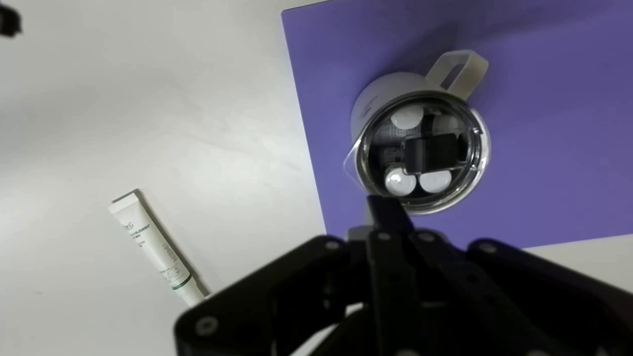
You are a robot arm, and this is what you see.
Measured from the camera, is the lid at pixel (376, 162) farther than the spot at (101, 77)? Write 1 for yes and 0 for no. 0
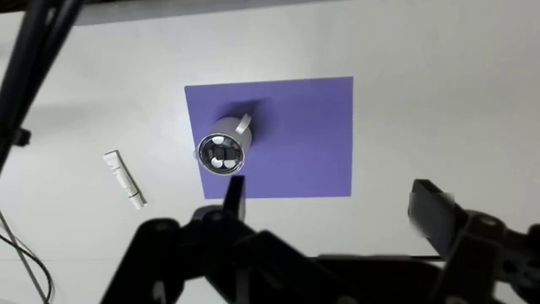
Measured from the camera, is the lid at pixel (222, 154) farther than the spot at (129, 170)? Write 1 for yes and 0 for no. 0
